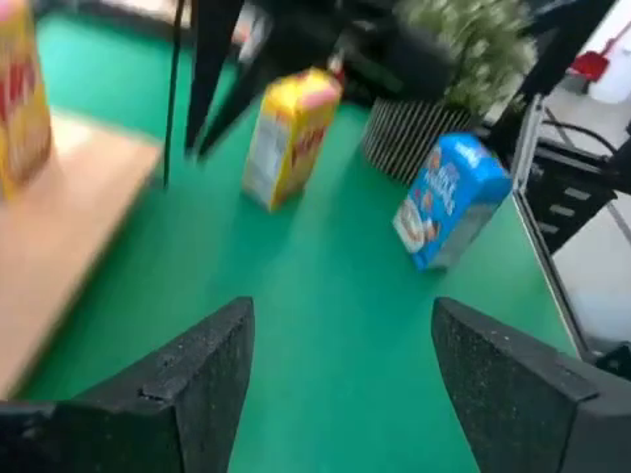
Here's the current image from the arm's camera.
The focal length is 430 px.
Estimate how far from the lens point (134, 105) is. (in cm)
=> about 50.8 centimetres
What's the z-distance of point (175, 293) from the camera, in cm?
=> about 34.7 centimetres
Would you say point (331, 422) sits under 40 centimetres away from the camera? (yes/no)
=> yes
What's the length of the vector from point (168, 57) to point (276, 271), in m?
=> about 0.405 metres
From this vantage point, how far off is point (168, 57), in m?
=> about 0.613 metres
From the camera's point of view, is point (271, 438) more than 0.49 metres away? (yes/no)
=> no
